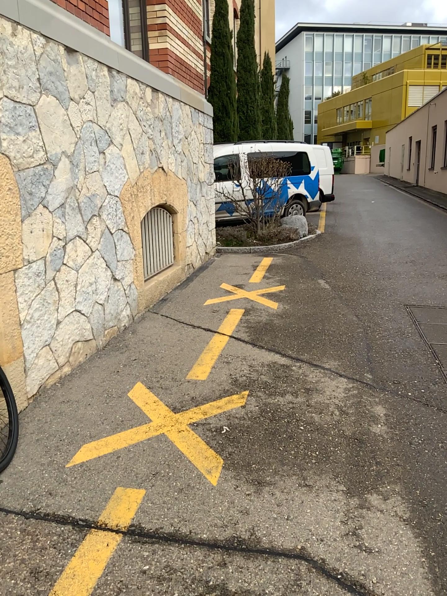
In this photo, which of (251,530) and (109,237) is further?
(109,237)

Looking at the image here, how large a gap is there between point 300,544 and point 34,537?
110 cm

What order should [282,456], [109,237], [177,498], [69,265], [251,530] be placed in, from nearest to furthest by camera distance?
[251,530], [177,498], [282,456], [69,265], [109,237]

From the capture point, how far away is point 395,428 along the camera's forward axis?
288cm

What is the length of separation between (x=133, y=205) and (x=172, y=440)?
2.69 m

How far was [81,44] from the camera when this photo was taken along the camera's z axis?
12.0 feet

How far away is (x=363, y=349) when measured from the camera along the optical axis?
4.12 m

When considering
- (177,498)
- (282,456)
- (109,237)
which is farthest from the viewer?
(109,237)

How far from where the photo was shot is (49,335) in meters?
3.35

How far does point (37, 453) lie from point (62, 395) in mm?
671

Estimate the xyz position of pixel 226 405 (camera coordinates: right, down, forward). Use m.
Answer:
(0.02, 0.59, 2.57)

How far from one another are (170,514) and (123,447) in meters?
0.54

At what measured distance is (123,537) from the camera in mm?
2084

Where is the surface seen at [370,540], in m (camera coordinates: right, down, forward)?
(0.61, 1.02, 2.04)

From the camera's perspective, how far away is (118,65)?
4270 mm

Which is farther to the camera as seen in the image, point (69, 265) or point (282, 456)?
point (69, 265)

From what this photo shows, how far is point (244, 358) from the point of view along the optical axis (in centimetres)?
393

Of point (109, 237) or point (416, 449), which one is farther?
point (109, 237)

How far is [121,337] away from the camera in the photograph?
14.6ft

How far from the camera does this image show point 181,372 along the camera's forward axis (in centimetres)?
367

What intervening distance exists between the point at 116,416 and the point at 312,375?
1441mm

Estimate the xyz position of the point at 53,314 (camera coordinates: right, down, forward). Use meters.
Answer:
(-1.16, 0.16, 3.41)

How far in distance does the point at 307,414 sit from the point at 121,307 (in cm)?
221
